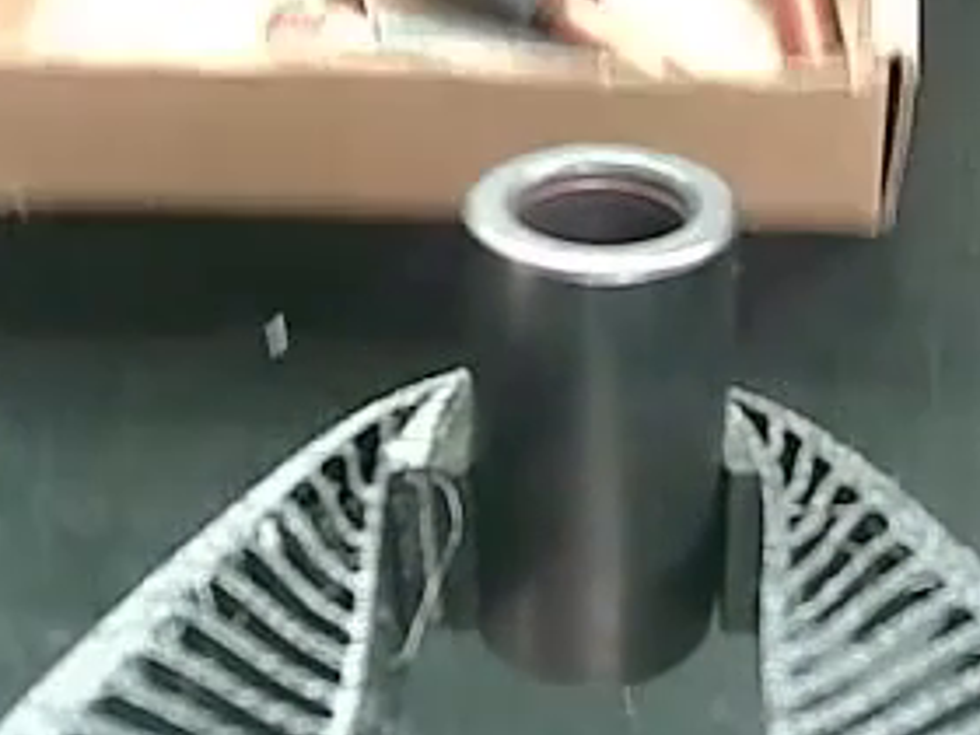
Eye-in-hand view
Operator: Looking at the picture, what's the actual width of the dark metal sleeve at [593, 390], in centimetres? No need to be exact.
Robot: 2 centimeters
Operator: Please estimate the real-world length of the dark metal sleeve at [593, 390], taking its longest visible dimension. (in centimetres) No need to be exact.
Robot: Around 4 centimeters, longest side.
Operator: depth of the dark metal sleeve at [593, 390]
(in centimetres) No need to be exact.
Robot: About 11 centimeters from the camera.
